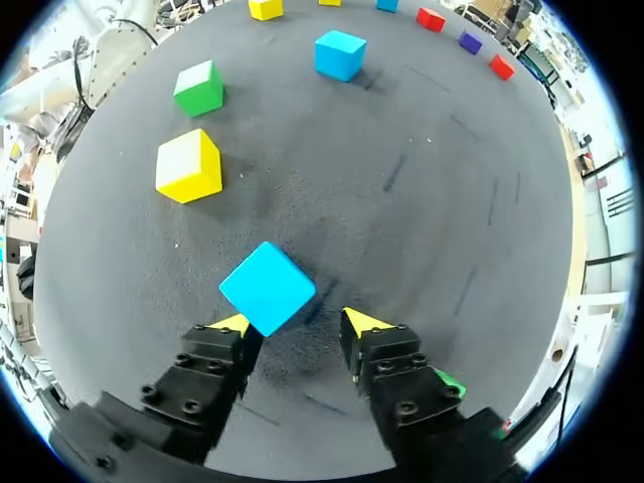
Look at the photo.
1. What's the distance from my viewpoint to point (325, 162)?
12.2 cm
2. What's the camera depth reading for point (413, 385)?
4.8 cm
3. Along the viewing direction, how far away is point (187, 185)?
9.9 cm
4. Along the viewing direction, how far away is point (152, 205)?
12.0 cm
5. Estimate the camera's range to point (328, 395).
10.2 cm
